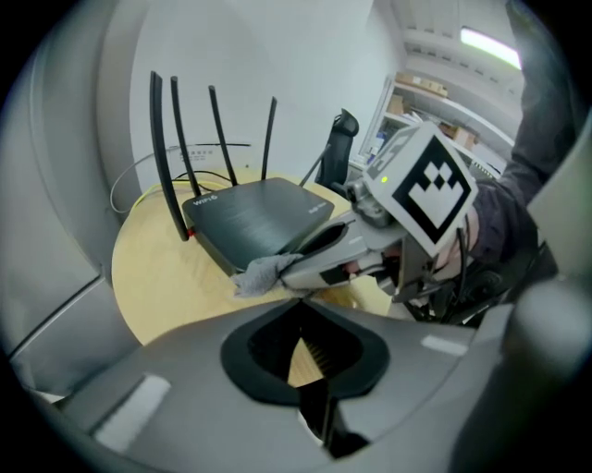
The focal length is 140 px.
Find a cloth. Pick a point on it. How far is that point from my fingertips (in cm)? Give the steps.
Where the fingertips would meet: pixel (307, 299), depth: about 11.0 cm
Cloth: pixel (258, 273), depth: about 13.3 cm
Forward = object depth - fingertip depth = 13.3 - 11.0 = 2.3 cm
Right of the fingertips: about -4.7 cm
Down from the fingertips: about -1.5 cm
Straight-line distance = sqrt(forward^2 + right^2 + down^2) = sqrt(2.3^2 + (-4.7)^2 + (-1.5)^2) = 5.4 cm
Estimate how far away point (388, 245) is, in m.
0.080
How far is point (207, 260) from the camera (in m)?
0.166
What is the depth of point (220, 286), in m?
0.146
